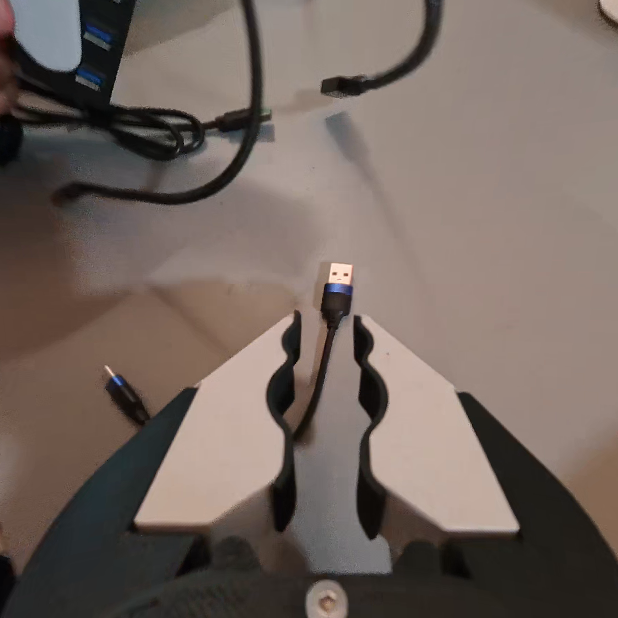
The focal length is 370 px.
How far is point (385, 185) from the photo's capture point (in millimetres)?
230

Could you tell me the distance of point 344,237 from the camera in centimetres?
21.4

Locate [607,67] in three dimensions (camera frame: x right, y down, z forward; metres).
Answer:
(0.211, -0.166, 0.268)

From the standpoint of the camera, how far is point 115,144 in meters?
0.26

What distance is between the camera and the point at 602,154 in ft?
0.76

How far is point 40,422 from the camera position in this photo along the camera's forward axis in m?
0.17

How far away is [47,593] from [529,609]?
70mm

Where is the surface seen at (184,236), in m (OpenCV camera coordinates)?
(-0.069, -0.038, 0.220)

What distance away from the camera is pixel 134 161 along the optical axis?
24.9 cm

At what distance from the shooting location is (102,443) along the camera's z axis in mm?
168

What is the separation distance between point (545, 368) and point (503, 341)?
0.02m

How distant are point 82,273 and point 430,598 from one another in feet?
0.74

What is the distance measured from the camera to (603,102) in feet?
0.83

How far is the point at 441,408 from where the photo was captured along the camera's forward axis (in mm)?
84

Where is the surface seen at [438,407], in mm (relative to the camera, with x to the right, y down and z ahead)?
(31, 24, 84)
